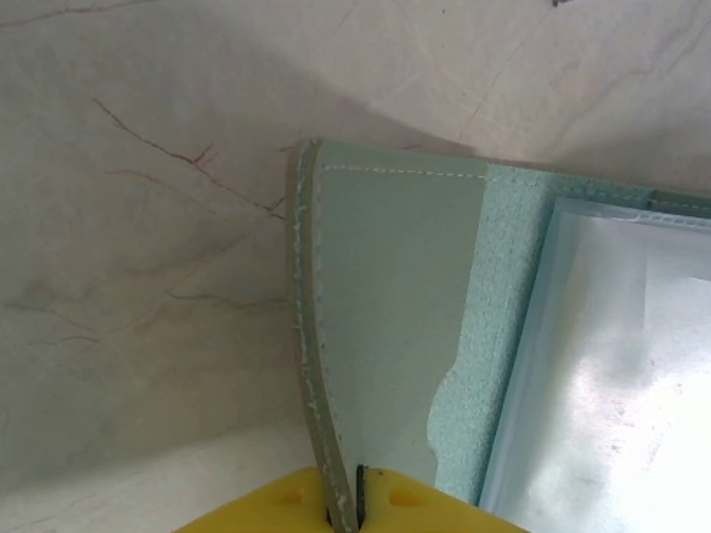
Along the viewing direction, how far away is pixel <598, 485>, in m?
0.126 m.

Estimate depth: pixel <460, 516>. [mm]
71 mm.

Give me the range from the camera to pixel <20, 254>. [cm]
8.1 cm.

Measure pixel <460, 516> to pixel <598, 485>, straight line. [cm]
7.2 cm.

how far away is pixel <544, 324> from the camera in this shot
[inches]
4.8 in.

